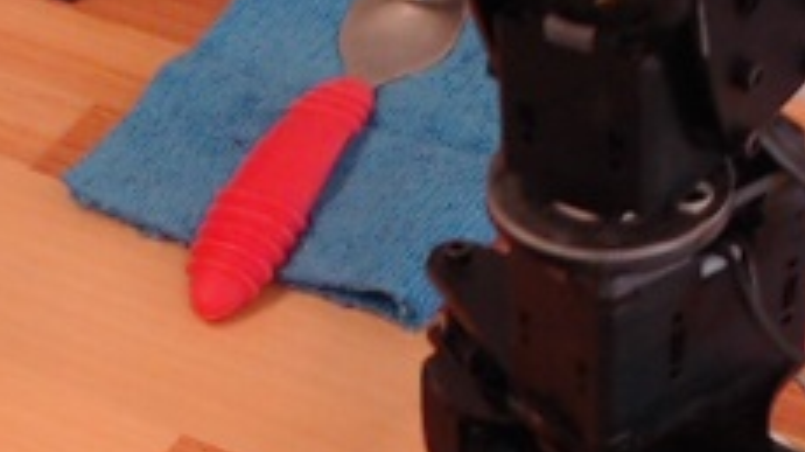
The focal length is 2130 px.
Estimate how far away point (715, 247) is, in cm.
34.6
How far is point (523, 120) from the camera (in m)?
0.331
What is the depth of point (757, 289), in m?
0.359
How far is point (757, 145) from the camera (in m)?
0.352
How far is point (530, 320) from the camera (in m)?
0.361
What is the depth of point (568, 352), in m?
0.353
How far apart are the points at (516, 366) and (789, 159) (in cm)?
6.1
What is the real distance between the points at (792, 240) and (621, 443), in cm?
4.5
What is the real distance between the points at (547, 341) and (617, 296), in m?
0.023
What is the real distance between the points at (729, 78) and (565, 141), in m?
0.028
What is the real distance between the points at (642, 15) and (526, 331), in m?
0.069
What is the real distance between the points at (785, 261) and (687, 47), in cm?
5.4
